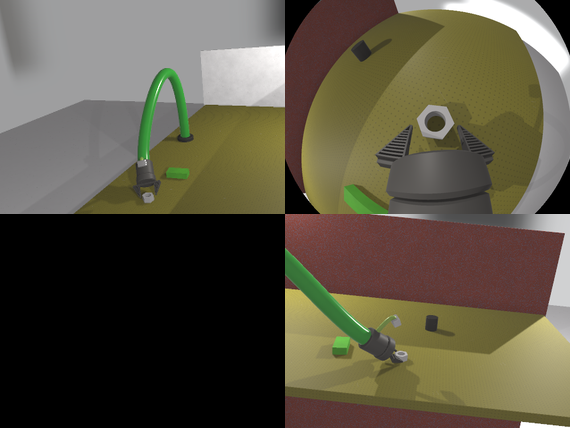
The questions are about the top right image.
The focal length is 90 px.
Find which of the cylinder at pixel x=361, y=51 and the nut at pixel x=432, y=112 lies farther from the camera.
The cylinder.

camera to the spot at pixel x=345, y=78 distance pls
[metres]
0.214 m.

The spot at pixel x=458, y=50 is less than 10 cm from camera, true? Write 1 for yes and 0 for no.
0

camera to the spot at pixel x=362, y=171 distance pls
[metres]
0.109 m.

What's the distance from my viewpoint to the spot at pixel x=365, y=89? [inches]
6.8 in.

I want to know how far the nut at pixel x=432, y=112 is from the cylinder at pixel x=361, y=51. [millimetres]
274 mm.

